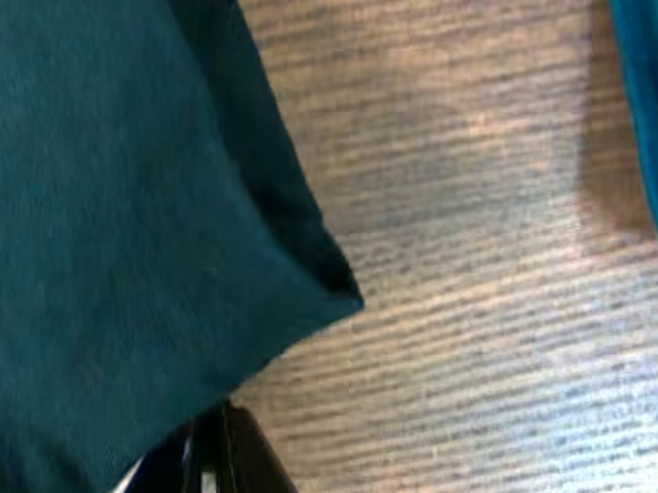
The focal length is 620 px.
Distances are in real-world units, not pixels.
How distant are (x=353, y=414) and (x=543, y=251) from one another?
0.128 feet

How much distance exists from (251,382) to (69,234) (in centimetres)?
3.8

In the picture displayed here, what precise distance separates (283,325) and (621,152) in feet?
0.189

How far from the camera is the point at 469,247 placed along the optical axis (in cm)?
10.1

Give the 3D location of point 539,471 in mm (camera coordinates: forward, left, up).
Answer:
(106, -32, -35)

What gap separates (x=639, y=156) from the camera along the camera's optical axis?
0.320 feet

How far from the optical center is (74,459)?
9.7cm

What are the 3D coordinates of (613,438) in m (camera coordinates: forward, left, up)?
(0.106, -0.043, -0.030)

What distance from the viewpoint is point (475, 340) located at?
0.103 metres

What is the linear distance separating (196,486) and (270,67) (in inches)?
2.41

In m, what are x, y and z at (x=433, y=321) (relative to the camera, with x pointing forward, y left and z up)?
(0.102, -0.016, -0.012)

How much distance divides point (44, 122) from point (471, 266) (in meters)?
0.070

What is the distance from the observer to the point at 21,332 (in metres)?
0.093

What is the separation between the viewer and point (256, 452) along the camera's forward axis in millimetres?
75

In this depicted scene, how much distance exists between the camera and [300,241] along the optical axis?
0.312 ft

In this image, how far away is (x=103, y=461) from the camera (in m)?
0.097

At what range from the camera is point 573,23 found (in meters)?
0.098

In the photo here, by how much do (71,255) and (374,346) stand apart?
50 mm
